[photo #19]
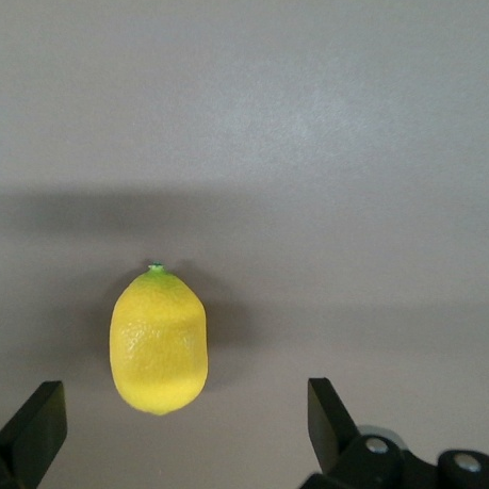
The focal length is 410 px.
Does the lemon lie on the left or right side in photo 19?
left
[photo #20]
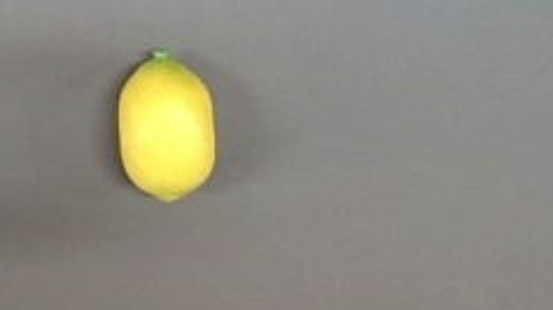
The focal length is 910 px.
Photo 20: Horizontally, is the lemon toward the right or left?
left
